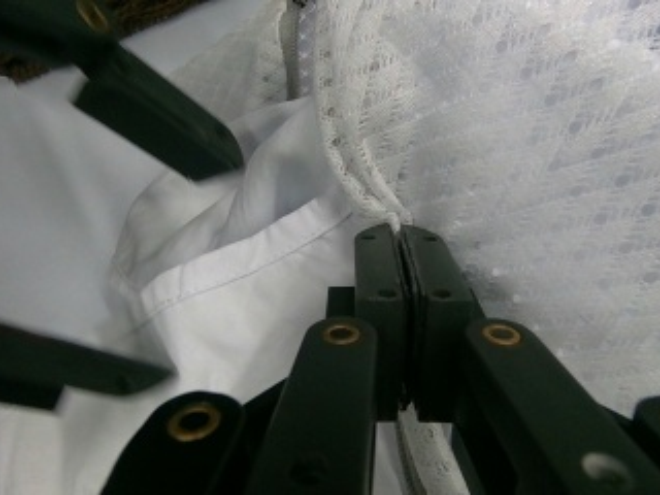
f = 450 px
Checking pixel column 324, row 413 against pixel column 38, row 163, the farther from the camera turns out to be pixel column 38, row 163.
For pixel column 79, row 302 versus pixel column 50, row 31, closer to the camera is pixel column 50, row 31.
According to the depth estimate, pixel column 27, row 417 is 18 cm from the camera.
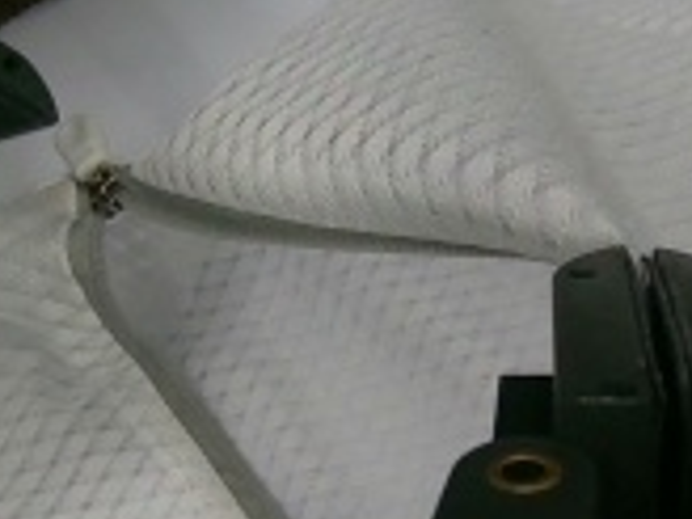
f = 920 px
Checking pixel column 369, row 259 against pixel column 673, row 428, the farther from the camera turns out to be pixel column 369, row 259.
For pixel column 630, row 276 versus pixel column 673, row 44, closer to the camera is pixel column 630, row 276.
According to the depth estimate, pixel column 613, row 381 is 8 cm from the camera.
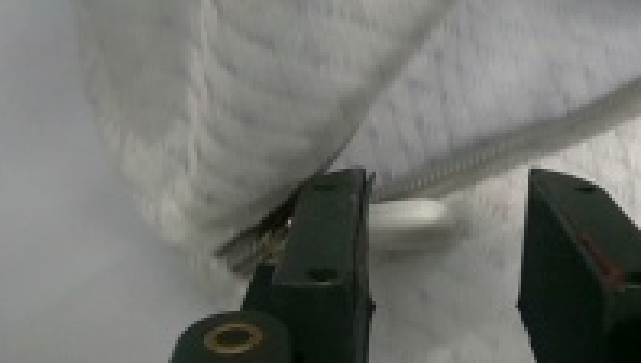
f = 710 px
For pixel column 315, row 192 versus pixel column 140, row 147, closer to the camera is pixel column 315, row 192.
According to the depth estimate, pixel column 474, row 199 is 13 cm from the camera.
